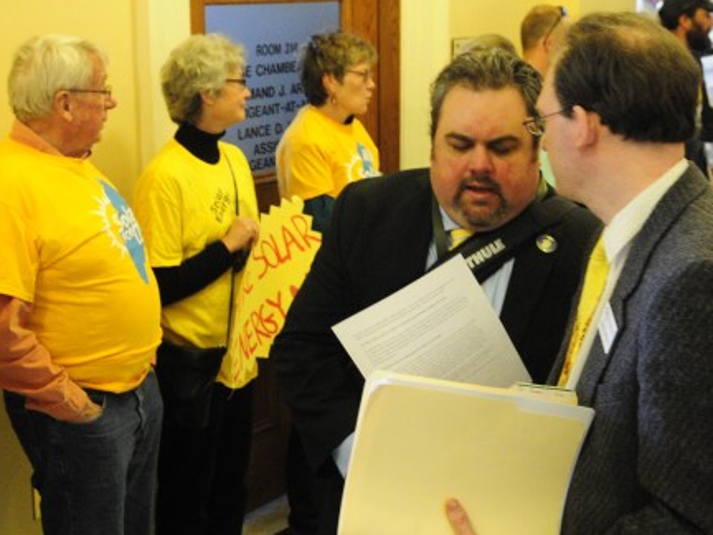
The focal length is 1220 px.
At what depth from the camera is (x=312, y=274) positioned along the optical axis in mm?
2301

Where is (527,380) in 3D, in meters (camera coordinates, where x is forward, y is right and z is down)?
(1.96, 0.27, 0.18)

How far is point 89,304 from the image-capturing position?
9.25 feet

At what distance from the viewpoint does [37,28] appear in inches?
124

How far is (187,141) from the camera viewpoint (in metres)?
3.32

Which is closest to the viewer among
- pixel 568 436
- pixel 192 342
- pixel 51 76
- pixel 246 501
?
pixel 568 436

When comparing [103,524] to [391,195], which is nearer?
[391,195]

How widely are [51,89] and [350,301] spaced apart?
1.00 meters

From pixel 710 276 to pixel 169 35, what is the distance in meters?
2.31

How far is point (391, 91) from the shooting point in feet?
15.3

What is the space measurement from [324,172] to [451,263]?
1913 mm

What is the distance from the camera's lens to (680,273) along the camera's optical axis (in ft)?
4.98

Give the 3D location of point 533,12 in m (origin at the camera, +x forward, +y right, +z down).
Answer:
(4.64, 0.68, -0.97)

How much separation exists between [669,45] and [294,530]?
2.73m

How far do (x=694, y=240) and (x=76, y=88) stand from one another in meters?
1.71

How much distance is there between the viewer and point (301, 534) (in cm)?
404

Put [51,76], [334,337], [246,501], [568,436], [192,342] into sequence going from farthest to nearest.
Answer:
[246,501]
[192,342]
[51,76]
[334,337]
[568,436]

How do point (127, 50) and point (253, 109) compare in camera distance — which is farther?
point (253, 109)

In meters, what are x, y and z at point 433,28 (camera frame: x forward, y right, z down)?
(4.62, 0.29, -0.91)

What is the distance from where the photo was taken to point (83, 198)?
2.83 metres

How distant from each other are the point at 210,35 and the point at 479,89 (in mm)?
1470

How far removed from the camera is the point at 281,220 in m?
3.29

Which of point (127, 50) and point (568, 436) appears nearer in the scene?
point (568, 436)
